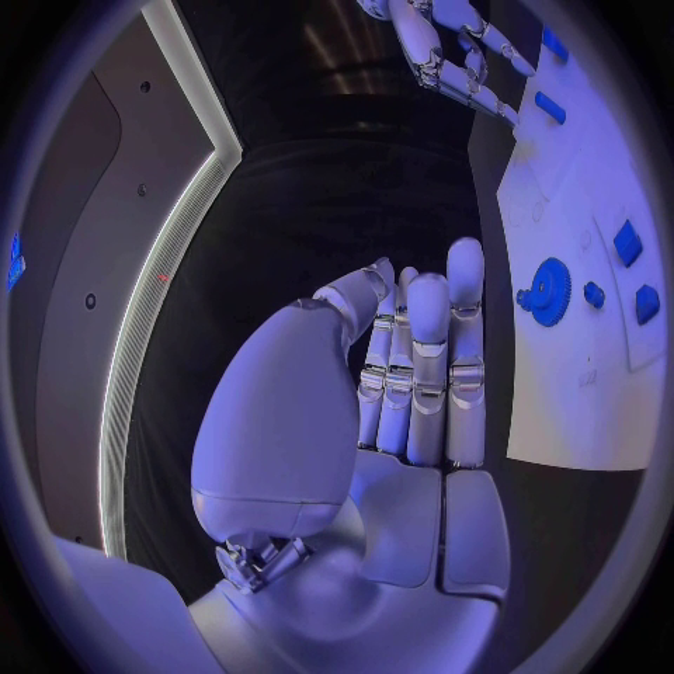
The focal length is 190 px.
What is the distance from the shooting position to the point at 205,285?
81.7cm

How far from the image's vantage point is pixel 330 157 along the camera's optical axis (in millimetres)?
933

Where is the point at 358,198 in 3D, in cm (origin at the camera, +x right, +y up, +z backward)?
(8.8, 52.8, -81.5)

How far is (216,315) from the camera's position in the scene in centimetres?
75.9

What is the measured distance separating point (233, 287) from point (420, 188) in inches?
38.14

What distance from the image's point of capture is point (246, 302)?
752 mm

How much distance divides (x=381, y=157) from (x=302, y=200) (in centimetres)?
49.0

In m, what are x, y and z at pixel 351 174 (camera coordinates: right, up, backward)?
(0.061, 0.687, -0.868)

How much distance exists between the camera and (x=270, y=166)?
1.01m

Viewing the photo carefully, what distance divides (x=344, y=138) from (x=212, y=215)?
0.94 metres

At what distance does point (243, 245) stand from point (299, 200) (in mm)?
336

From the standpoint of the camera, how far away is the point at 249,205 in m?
0.93

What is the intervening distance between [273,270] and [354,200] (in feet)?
1.51

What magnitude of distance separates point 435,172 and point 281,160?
0.94m

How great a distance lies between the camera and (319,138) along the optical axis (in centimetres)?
102.0

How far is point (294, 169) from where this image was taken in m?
0.95

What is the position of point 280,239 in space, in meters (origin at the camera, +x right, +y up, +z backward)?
(-0.276, 0.364, -0.814)

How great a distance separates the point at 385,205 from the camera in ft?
2.57
